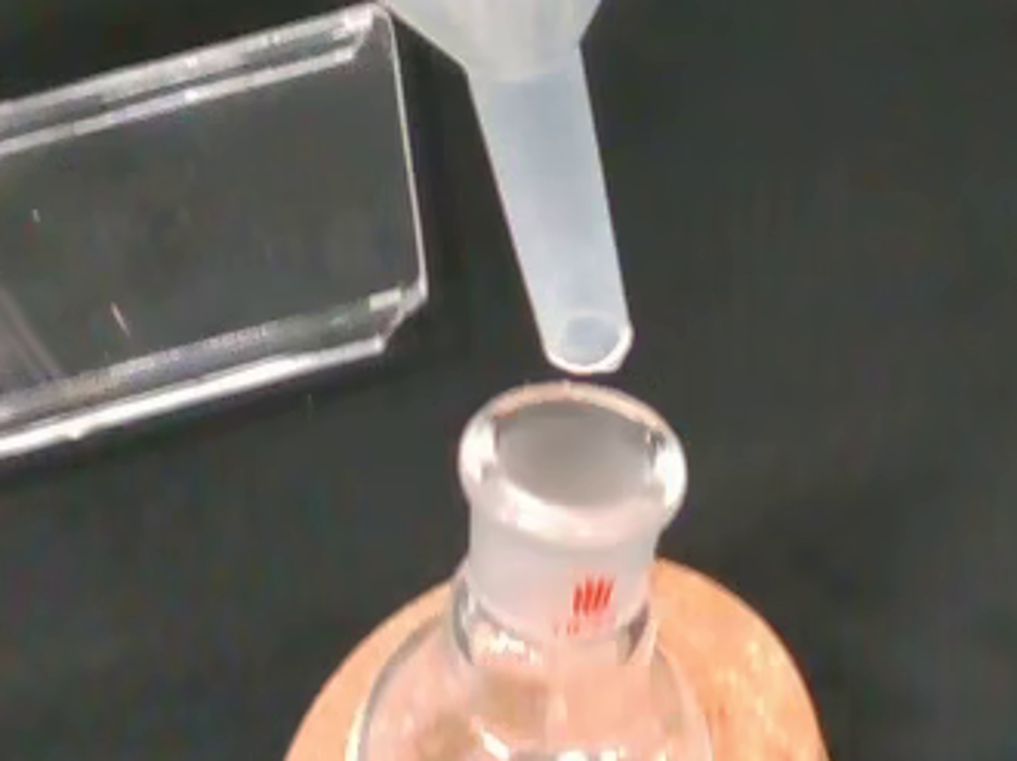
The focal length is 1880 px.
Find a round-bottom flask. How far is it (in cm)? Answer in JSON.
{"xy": [531, 753], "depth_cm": 23.8}
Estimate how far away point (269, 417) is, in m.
0.356
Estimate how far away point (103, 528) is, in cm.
34.6
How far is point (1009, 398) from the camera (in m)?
0.325
